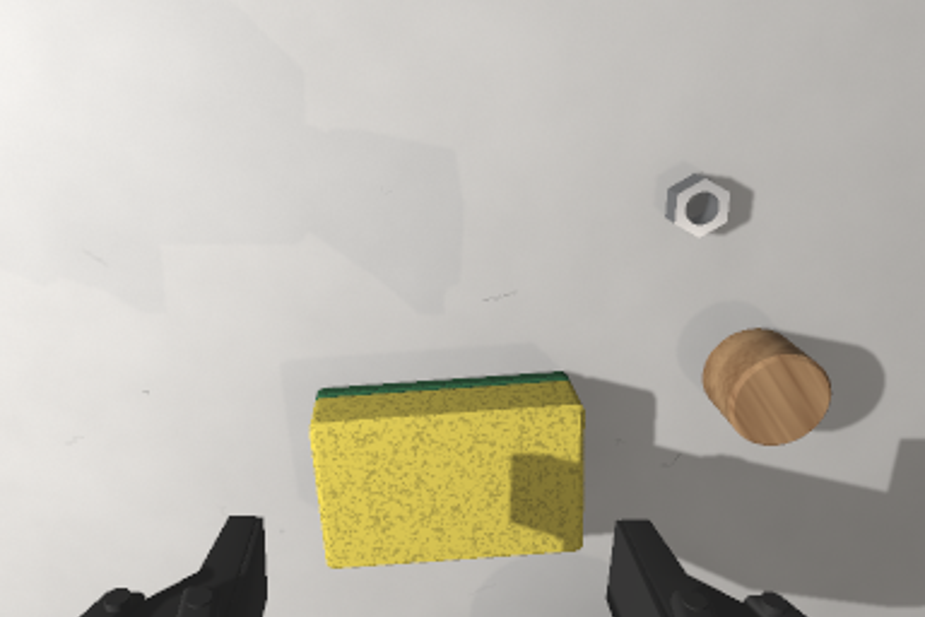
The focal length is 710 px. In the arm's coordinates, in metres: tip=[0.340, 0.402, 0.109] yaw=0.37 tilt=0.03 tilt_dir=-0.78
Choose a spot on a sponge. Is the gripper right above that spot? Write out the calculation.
Sponge: pixel (449, 468)
Spot straight below the gripper: (427, 423)
Error right in the picture ≈ 0.007 m
Error up in the picture ≈ -0.017 m
Picture right, in the arm's axes = (cos(yaw), sin(yaw)) = (cos(0.37), sin(0.37)) = (0.932, 0.362)
Picture up, in the arm's axes = (-sin(yaw), cos(yaw)) = (-0.362, 0.932)
Move = error right × picture right + error up × picture up = 0.007 × (0.932, 0.362) + (-0.017) × (-0.362, 0.932) = (0.013, -0.013) m
Goal = tip + move = (0.340, 0.402) + (0.013, -0.013) = (0.353, 0.389) m
Length of the move = √(0.013² + (-0.013)²) = 0.018 m
Lined up (within 0.02 m)? 0.018 < 0.02, so yes
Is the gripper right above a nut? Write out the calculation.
Nut: pixel (711, 210)
Spot straight below the gripper: (427, 423)
Error right in the picture ≈ 0.088 m
Error up in the picture ≈ 0.063 m
Picture right, in the arm's axes = (cos(yaw), sin(yaw)) = (cos(0.37), sin(0.37)) = (0.932, 0.362)
Picture up, in the arm's axes = (-sin(yaw), cos(yaw)) = (-0.362, 0.932)
Move = error right × picture right + error up × picture up = 0.088 × (0.932, 0.362) + 0.063 × (-0.362, 0.932) = (0.059, 0.091) m
Goal = tip + move = (0.340, 0.402) + (0.059, 0.091) = (0.399, 0.493) m
Length of the move = √(0.059² + 0.091²) = 0.108 m
Lined up (within 0.02 m)? 0.108 ≥ 0.02, so no
